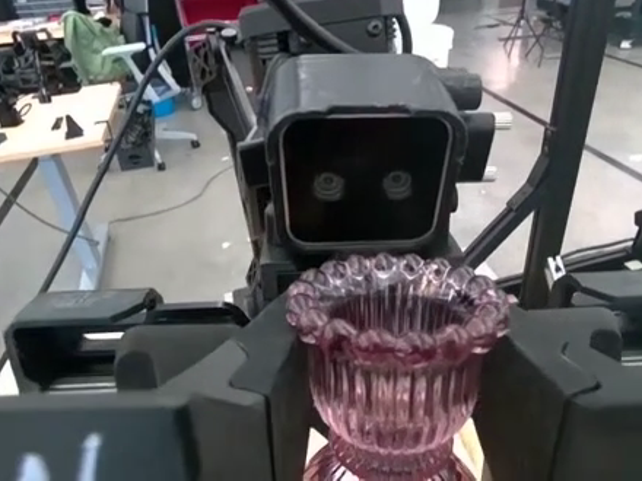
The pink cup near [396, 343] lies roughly 3.2 centimetres from the fingertips.
